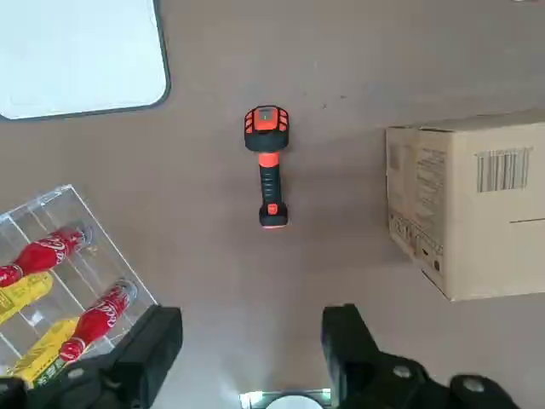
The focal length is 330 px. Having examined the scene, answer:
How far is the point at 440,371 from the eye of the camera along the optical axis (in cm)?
69.9

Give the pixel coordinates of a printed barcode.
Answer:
(502, 169)

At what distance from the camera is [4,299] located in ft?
1.546

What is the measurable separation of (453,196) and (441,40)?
1.044 feet

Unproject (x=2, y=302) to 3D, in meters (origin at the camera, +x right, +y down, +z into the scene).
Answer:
(-0.391, 0.136, 0.468)

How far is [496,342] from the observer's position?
678 millimetres

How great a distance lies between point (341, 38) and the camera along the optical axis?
53.2 centimetres

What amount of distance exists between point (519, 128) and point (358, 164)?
26.8cm

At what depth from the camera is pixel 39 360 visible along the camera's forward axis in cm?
49.3

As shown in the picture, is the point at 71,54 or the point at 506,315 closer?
the point at 71,54

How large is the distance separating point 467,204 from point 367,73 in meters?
0.292

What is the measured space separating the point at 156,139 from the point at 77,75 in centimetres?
16.4

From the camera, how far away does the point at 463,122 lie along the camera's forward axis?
0.461 m

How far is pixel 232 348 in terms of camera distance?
27.23 inches

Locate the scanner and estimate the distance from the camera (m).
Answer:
(267,165), 0.512 m

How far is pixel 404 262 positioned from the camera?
0.634 m

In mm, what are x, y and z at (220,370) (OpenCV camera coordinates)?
(-117, 350, 708)

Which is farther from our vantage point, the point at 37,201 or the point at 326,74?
the point at 37,201

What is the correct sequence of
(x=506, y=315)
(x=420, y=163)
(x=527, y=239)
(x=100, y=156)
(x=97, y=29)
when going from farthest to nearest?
(x=506, y=315) → (x=100, y=156) → (x=97, y=29) → (x=420, y=163) → (x=527, y=239)

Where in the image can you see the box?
[477,205]
